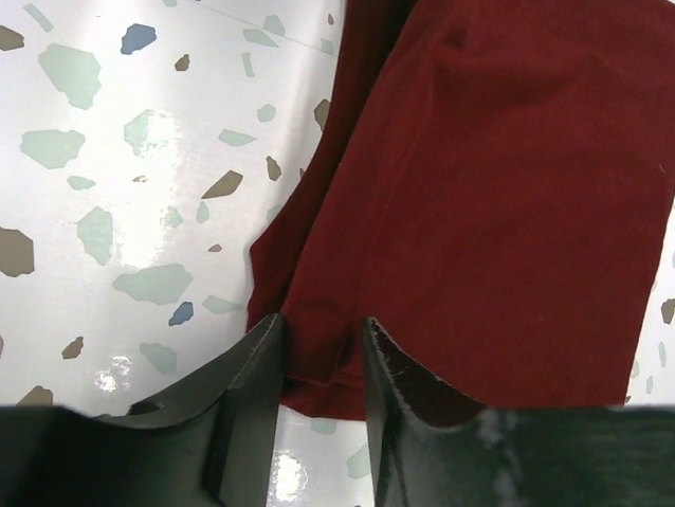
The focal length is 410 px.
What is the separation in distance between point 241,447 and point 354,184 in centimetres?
9.9

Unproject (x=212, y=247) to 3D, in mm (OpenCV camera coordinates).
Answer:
(-51, -3, 167)

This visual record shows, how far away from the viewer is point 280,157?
0.18 meters

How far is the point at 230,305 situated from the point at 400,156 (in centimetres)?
9.0

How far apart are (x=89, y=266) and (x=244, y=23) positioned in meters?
0.12

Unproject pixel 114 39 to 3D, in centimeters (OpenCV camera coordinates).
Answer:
(-8.5, -8.2, 15.8)

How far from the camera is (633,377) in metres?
0.26

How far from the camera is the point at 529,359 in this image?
0.20 meters

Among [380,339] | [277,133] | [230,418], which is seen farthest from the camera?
[277,133]

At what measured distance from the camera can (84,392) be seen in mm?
148

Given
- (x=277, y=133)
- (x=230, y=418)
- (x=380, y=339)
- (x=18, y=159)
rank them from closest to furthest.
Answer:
(x=230, y=418) → (x=380, y=339) → (x=18, y=159) → (x=277, y=133)

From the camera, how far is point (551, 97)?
0.20 metres

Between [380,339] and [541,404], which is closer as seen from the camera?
[380,339]

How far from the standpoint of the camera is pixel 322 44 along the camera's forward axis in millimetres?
191

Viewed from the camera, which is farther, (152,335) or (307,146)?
(307,146)

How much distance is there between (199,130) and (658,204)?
230 millimetres

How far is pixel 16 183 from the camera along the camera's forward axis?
0.472ft

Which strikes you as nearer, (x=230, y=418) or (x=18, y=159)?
(x=230, y=418)

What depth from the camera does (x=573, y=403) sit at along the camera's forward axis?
0.675ft

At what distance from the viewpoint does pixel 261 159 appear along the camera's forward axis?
17.7 centimetres

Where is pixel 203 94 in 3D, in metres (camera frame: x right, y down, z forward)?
(-0.055, -0.065, 0.169)

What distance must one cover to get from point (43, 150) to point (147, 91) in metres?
0.04

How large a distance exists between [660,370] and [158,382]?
308 mm
